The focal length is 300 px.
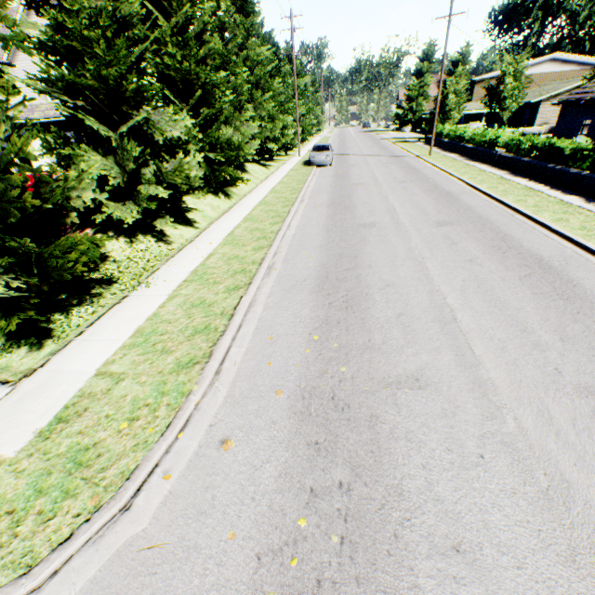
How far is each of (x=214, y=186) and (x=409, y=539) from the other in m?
15.6

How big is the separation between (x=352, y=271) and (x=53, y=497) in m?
7.01

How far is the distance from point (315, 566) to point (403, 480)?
4.20 feet

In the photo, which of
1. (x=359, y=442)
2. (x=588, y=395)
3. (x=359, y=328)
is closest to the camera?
(x=359, y=442)

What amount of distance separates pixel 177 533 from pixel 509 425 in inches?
165

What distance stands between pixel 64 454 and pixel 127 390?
1097 millimetres

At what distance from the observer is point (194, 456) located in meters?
3.81

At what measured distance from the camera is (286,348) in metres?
5.54

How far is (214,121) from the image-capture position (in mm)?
13930

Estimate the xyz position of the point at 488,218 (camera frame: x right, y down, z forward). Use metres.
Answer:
(7.10, -2.95, 11.05)

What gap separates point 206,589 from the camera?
106 inches

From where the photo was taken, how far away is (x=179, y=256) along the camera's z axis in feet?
31.6

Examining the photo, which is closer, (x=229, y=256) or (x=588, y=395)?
(x=588, y=395)

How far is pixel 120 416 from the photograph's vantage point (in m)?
4.32

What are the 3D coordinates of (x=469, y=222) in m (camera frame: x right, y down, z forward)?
(6.19, -2.70, 10.74)

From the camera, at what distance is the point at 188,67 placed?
12234mm

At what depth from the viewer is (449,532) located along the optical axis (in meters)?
2.95

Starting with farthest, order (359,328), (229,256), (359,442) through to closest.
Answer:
(229,256) → (359,328) → (359,442)

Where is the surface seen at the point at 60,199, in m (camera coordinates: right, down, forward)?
(-4.96, -2.06, 6.24)

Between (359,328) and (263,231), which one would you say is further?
(263,231)

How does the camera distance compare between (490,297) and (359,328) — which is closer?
(359,328)

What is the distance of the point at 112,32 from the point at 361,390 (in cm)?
1099

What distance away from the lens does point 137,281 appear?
27.0ft
